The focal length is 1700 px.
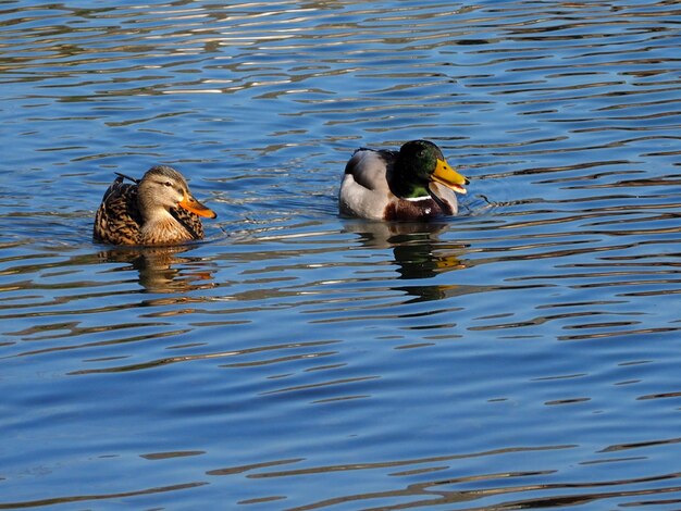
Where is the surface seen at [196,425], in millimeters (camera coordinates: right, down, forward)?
(-739, 873, 8711)

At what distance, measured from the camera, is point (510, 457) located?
8.09 meters

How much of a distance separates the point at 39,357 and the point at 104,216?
152 inches

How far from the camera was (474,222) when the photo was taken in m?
14.2

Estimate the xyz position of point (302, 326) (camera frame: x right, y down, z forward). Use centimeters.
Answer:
(-24, 45, 1065)

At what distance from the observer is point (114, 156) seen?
16500 millimetres

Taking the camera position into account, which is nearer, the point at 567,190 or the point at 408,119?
the point at 567,190

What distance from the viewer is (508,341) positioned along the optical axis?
10102 millimetres

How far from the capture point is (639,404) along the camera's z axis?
881 cm

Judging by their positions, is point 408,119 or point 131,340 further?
point 408,119

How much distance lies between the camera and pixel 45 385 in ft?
31.3

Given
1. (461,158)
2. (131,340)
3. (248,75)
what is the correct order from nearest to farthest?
1. (131,340)
2. (461,158)
3. (248,75)

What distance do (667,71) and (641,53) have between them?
933mm

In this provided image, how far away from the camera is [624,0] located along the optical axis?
22.8 m

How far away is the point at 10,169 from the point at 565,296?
6666 millimetres

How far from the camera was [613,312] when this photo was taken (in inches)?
422

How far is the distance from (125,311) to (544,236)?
3490 mm

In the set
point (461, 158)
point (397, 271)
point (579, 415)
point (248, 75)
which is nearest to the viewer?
point (579, 415)

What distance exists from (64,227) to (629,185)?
4800mm

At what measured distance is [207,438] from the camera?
850 centimetres

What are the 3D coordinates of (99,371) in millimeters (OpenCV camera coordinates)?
(-1391, 669, 9805)

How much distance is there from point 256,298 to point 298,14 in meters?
11.8

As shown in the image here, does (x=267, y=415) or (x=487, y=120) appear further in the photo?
(x=487, y=120)
